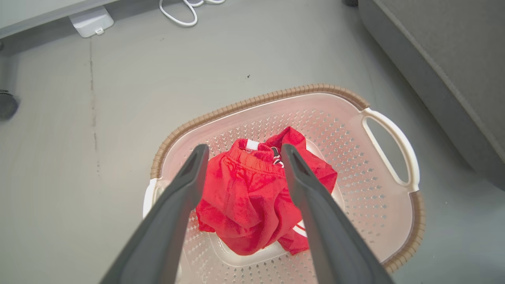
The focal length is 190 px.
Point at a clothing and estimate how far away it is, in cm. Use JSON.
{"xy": [247, 211], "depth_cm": 19.8}
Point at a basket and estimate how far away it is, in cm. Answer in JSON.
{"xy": [321, 109], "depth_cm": 29.6}
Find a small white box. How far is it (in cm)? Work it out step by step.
Pixel: (92, 21)
Edge pixels: (75, 27), (110, 17)
Size in pixels = √((110 - 75)² + (27 - 17)²) = 36 px
Real size ≈ 9.0 cm
Depth = focal length × real size / size in pixels = 190 × 9.0 / 36 = 47.5 cm
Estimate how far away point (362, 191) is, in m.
0.291
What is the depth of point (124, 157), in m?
0.379
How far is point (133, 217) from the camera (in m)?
0.342
